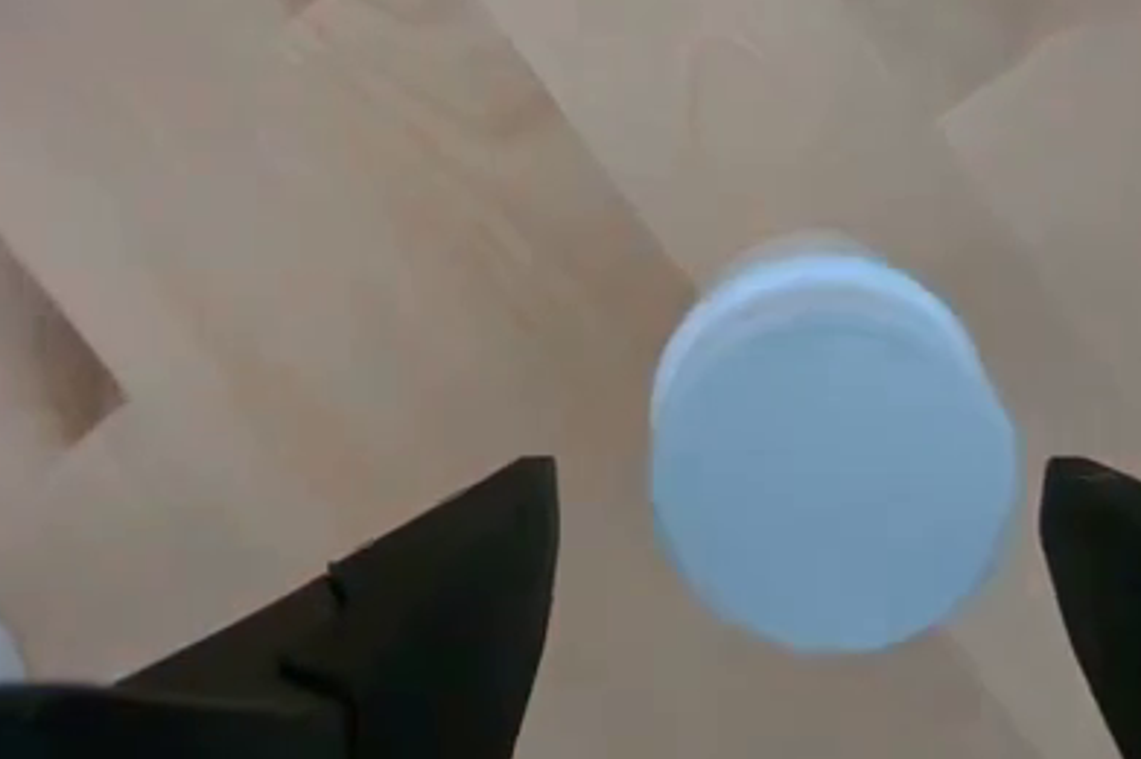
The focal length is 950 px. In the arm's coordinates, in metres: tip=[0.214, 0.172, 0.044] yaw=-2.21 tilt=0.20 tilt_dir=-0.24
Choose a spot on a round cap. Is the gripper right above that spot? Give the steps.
Round cap: pixel (833, 445)
Spot straight below the gripper: (793, 491)
Gap right in the picture ≈ 0.004 m
Gap up in the picture ≈ 0.010 m
Picture right, in the arm's axes = (cos(yaw), sin(yaw)) = (cos(-2.21), sin(-2.21)) = (-0.597, -0.803)
Picture up, in the arm's axes = (-sin(yaw), cos(yaw)) = (0.803, -0.597)
Move = gap right * picture right + gap up * picture up = 0.004 * (-0.597, -0.803) + 0.010 * (0.803, -0.597) = (0.006, -0.009) m
New position = tip + move = (0.214, 0.172) + (0.006, -0.009) = (0.220, 0.163) m
Length of the move = sqrt(0.006^2 + (-0.009)^2) = 0.011 m
Lined up (within 0.02 m)? 0.011 < 0.02, so yes
